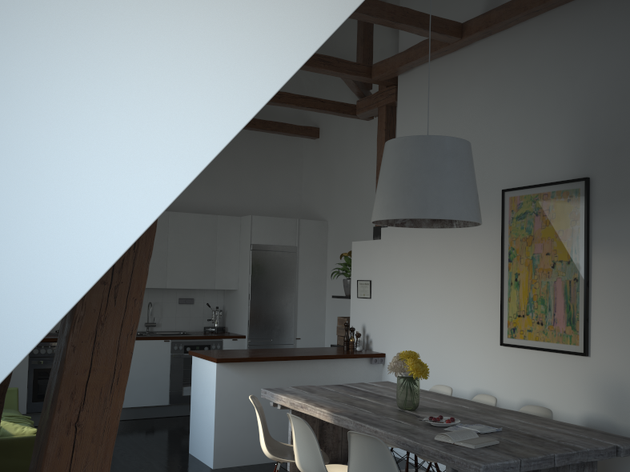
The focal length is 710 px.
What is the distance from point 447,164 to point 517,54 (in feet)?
5.44

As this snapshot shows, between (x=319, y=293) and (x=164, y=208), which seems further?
(x=319, y=293)

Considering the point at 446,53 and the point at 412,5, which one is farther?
the point at 412,5

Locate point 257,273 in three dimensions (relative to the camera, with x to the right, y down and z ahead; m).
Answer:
(-0.69, 0.45, 8.57)

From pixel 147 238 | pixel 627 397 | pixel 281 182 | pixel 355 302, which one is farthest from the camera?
pixel 281 182

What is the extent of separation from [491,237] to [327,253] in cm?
380

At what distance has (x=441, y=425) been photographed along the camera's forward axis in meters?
3.86

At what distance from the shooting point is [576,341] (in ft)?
15.2

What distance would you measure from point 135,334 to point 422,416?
2847 mm

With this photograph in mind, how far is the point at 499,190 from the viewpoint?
5424 mm

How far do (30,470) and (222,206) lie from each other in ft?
25.1

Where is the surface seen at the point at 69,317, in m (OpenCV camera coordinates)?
(-0.57, 0.19, 1.67)

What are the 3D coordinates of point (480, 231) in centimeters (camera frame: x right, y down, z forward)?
(131, -3, 558)

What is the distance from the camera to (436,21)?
543 cm

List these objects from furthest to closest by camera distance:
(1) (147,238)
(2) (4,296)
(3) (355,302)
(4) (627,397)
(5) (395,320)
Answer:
1. (3) (355,302)
2. (5) (395,320)
3. (4) (627,397)
4. (1) (147,238)
5. (2) (4,296)

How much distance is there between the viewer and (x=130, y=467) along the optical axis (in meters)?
5.86

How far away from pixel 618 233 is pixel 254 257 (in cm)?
491

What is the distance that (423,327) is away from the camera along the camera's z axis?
243 inches

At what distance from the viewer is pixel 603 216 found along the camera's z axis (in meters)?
4.55

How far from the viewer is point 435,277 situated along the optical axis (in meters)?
6.06

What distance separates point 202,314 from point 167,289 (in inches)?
21.9

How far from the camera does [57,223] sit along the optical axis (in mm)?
1106

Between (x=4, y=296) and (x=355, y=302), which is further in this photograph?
(x=355, y=302)
